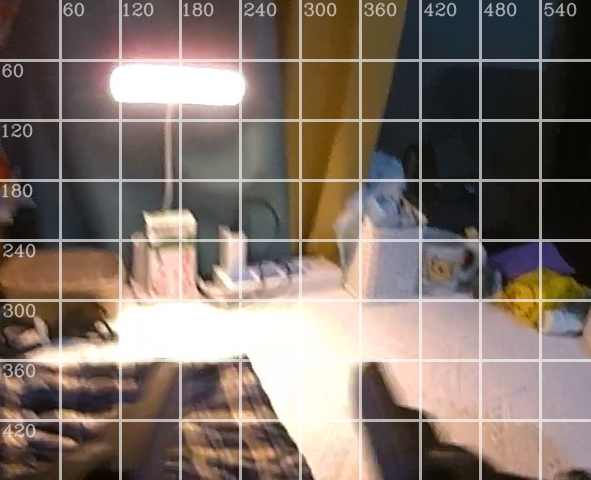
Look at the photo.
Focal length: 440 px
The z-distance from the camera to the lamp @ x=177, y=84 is 17 inches.
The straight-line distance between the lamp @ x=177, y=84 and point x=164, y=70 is 1 inch.
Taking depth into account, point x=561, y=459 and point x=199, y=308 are 19 inches apart.
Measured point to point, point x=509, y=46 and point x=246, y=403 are 46 inches apart.
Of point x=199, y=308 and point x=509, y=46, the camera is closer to point x=199, y=308.
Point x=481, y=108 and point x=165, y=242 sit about 36 inches from each other.
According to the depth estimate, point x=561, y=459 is 13 inches from the camera.
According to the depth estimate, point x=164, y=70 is 17 inches from the camera.
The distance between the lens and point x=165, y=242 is 22 inches.
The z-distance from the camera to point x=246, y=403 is 14 inches.
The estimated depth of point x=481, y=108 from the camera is 41 inches.
